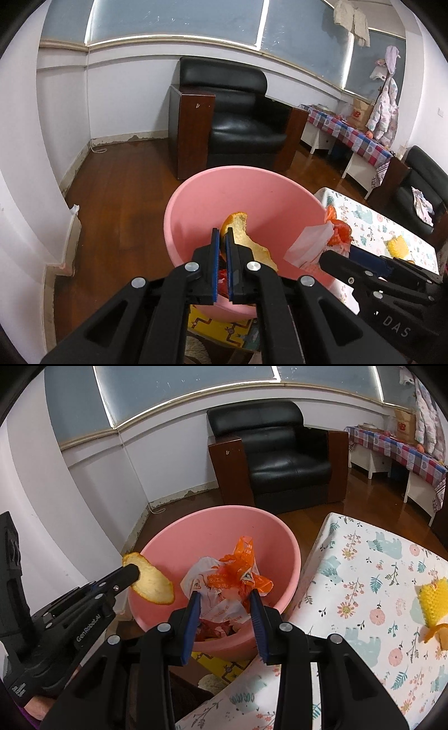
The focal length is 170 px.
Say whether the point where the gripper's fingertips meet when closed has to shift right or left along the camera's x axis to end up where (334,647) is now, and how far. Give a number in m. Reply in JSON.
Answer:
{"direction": "right", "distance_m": 0.048}

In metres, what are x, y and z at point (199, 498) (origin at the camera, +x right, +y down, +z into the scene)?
(-0.244, -0.505, 1.604)

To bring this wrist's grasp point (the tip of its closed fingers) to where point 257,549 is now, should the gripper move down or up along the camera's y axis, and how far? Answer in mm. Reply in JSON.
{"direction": "up", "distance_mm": 39}

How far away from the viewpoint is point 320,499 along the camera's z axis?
1.024 m

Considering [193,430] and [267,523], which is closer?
[267,523]

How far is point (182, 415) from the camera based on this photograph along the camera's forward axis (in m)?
1.122

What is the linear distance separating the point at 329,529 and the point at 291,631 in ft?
0.718

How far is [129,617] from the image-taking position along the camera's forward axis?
0.746 m

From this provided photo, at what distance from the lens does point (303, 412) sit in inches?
44.56

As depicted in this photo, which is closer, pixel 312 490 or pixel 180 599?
pixel 180 599

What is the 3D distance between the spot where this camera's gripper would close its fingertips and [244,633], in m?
0.035

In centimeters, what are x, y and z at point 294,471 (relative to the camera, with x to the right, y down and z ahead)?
(40.8, -46.8, 87.6)

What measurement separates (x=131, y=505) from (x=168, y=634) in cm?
160.0

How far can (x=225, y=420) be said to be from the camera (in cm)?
108.4

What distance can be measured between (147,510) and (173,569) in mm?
1581

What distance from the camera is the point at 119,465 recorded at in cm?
120.1

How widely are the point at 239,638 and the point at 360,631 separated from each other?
13.1 cm

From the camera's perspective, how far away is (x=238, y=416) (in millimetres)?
1067

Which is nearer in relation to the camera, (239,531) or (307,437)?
(239,531)

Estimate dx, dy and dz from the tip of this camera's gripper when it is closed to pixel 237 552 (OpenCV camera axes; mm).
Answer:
(9, -35, 6)

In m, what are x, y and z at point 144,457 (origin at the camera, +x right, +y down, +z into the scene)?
(-0.777, -0.906, 1.370)

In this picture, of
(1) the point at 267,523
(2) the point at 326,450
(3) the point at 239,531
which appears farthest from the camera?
(2) the point at 326,450

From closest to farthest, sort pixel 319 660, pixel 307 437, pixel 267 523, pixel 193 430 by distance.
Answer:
pixel 319 660 → pixel 267 523 → pixel 307 437 → pixel 193 430

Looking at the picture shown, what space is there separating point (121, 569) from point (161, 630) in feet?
0.335

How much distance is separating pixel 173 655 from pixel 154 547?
0.738 ft

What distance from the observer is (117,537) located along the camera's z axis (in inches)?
44.41

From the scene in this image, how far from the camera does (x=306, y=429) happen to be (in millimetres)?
909
